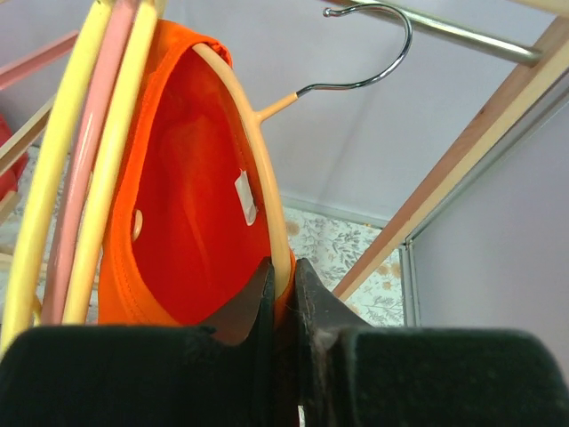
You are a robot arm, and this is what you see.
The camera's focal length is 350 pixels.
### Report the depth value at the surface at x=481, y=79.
54.7cm or so.

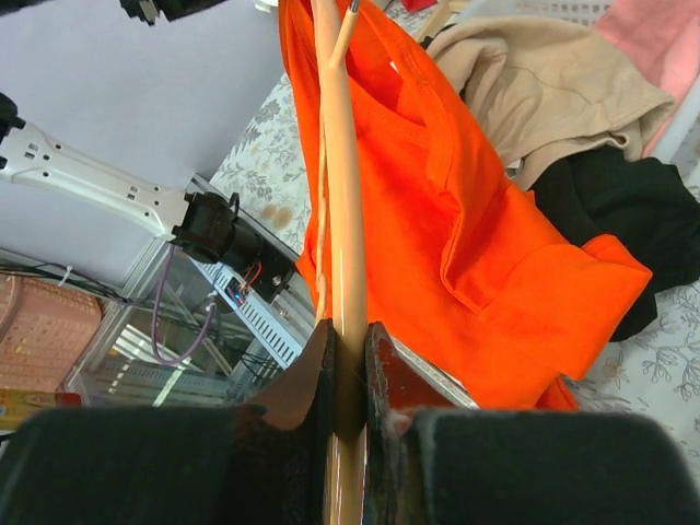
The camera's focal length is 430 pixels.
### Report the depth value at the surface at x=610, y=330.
26.4cm or so.

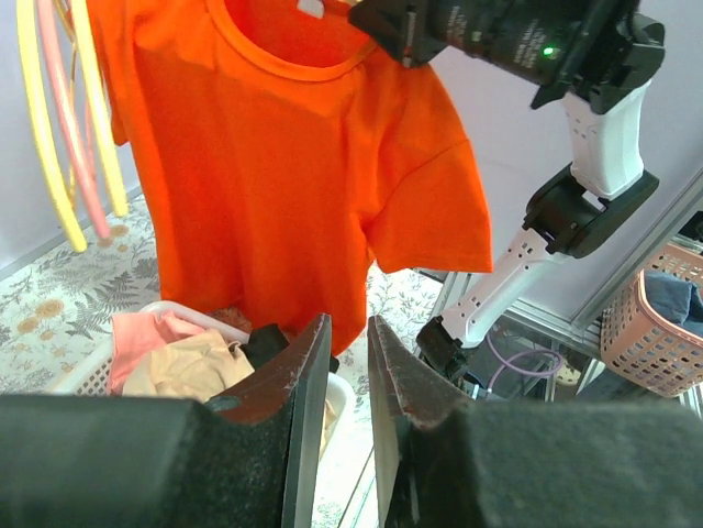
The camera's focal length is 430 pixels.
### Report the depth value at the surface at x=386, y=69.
39.6cm or so.

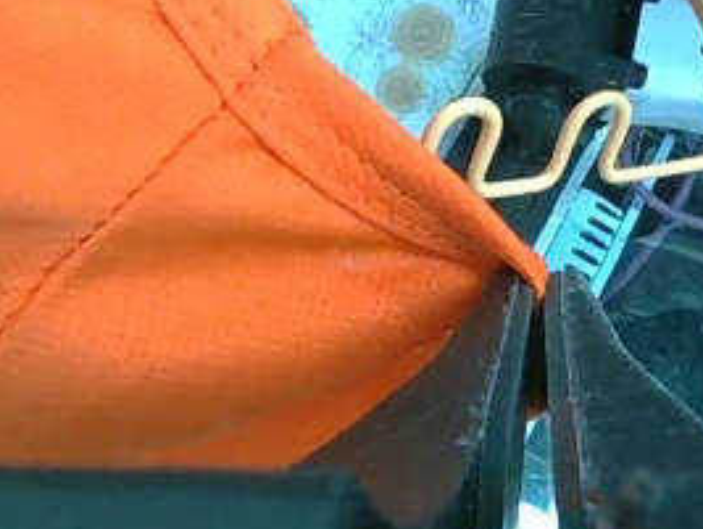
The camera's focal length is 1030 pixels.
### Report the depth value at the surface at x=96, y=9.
13.6cm or so.

